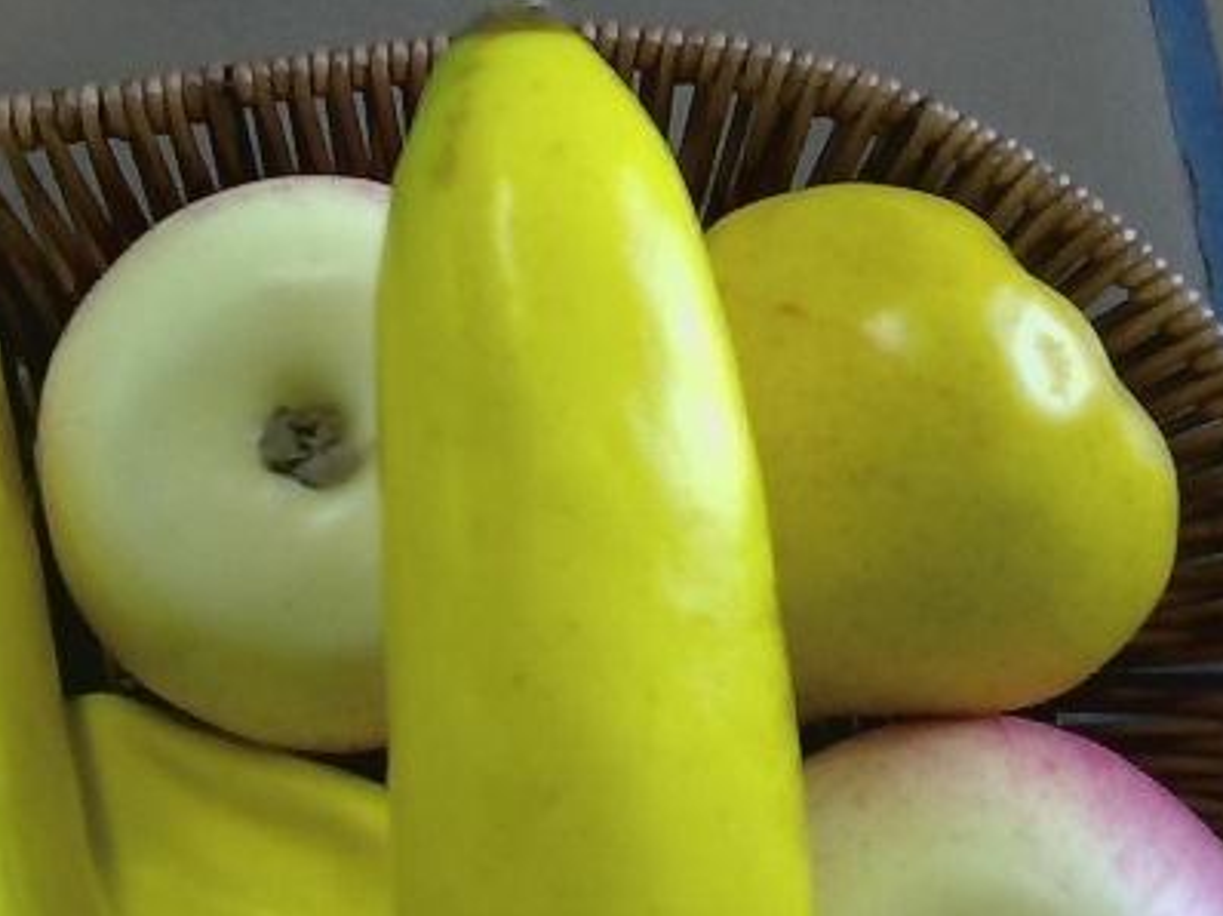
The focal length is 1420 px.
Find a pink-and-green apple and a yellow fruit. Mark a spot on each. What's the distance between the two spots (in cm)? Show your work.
Pink-and-green apple: pixel (207, 394), depth ≈ 17.8 cm
Yellow fruit: pixel (966, 468), depth ≈ 17.0 cm
Offset in the image plane ≈ 9.3 cm
Depth offset = 17.8 − 17.0 = 0.8 cm
Distance = √(offset in the image plane² + depth offset²) = √(9.3² + 0.8²) = 9.3 cm
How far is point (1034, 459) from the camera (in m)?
0.17
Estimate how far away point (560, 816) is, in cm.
10.3
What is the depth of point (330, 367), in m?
0.18
